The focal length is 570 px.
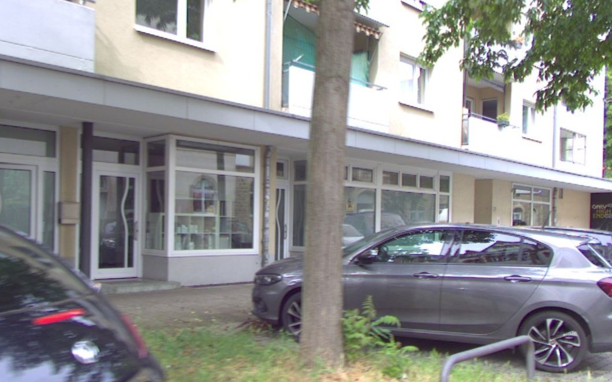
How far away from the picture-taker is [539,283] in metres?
6.43

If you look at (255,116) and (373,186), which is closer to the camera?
(255,116)

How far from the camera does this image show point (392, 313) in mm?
6709

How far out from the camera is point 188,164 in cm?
1171

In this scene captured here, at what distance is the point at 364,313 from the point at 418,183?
36.8 ft

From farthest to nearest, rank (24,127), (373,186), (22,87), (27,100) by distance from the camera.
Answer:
(373,186)
(24,127)
(27,100)
(22,87)

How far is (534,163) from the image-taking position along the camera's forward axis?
786 inches

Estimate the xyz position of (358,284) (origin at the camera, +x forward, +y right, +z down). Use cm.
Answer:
(677, 59, 105)

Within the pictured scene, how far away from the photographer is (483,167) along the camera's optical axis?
1840cm

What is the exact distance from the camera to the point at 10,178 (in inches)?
376

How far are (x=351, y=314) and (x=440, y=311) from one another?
987 mm

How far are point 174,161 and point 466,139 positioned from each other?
1144cm

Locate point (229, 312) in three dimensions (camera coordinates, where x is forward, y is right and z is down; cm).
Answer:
(816, -111, 169)

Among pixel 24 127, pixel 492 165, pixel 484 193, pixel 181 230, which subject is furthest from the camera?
pixel 484 193

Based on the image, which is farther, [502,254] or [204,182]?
[204,182]

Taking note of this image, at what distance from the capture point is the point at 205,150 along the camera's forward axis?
45.5 ft

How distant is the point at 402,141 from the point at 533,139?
37.1ft

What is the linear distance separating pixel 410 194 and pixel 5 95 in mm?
12045

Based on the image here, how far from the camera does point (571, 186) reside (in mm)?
26587

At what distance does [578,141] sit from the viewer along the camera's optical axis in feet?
109

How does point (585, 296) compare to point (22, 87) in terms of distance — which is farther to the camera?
point (22, 87)

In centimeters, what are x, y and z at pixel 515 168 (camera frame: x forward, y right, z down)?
(1891, 635, -64)

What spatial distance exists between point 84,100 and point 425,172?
466 inches
